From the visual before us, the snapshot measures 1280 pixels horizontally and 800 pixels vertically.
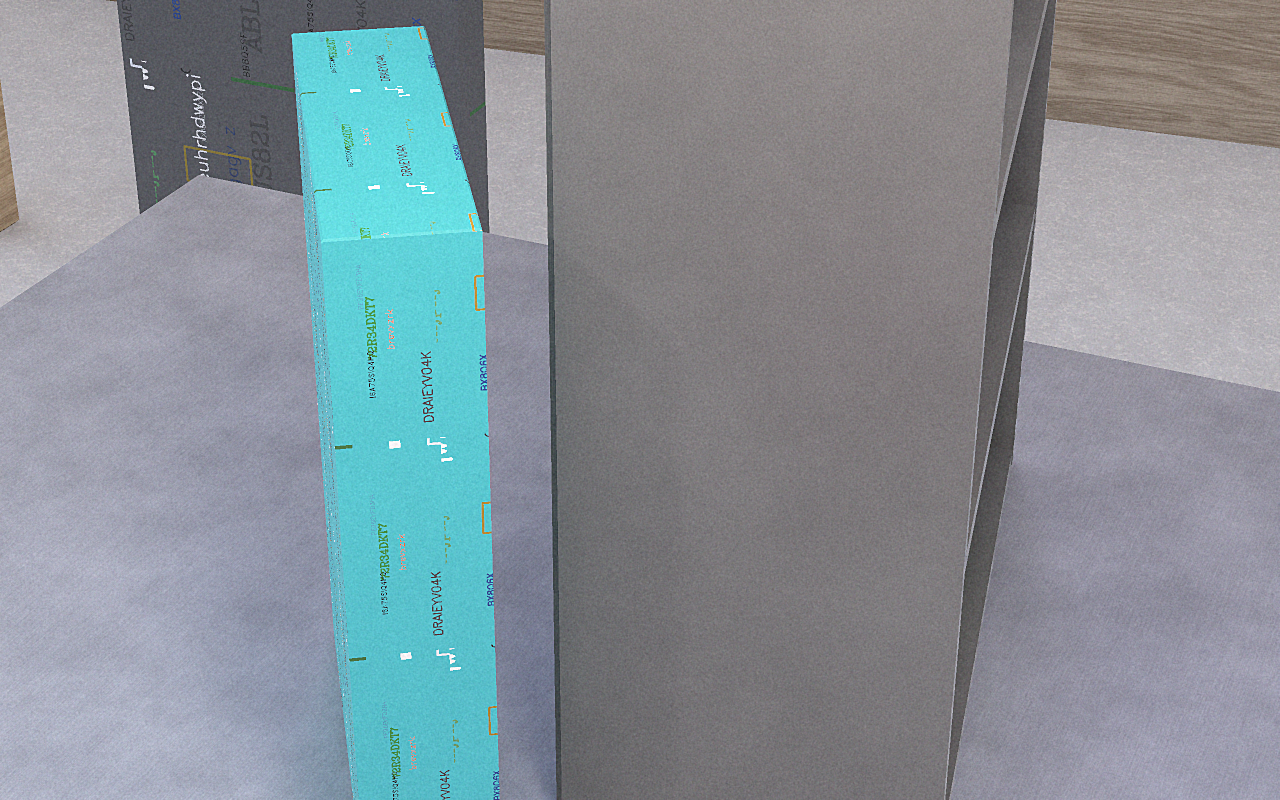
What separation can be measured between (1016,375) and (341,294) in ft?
1.665

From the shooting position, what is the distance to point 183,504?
1.206m

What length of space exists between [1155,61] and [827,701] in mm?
3039

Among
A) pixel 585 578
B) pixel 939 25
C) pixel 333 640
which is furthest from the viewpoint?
pixel 333 640

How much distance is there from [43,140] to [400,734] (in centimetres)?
307.5

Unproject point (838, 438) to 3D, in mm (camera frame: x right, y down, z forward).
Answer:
(72, 14, 865)

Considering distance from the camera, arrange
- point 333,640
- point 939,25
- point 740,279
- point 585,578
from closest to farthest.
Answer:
1. point 939,25
2. point 740,279
3. point 585,578
4. point 333,640

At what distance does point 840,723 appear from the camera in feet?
3.041

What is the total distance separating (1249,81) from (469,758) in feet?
10.165

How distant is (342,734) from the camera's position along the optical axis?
104.1cm

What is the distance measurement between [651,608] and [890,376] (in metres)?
0.143

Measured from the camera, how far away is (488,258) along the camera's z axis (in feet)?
4.775

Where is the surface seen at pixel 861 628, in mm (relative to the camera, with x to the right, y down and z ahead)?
(84, 87, 903)

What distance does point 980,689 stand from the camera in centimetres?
107.2

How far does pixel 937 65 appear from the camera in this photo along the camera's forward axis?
2.586 ft

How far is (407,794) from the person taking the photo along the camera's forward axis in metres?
0.913

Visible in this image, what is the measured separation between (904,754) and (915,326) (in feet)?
0.615

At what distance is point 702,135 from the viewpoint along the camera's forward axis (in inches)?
32.27

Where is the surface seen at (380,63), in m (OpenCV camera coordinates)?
(-0.102, -0.132, 0.934)

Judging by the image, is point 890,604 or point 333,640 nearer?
point 890,604

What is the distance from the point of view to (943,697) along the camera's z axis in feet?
2.985

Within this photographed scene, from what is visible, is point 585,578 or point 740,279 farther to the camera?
point 585,578
